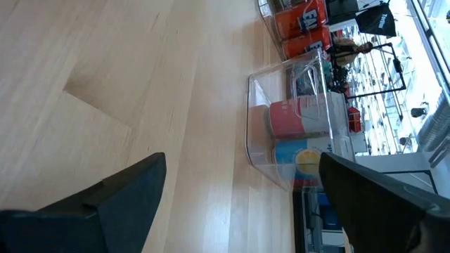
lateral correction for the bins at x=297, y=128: right
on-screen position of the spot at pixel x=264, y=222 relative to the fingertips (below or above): below
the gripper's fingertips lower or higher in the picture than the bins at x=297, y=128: lower
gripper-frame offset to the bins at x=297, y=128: right: 11.0 cm, down: 7.5 cm and forward: 25.1 cm
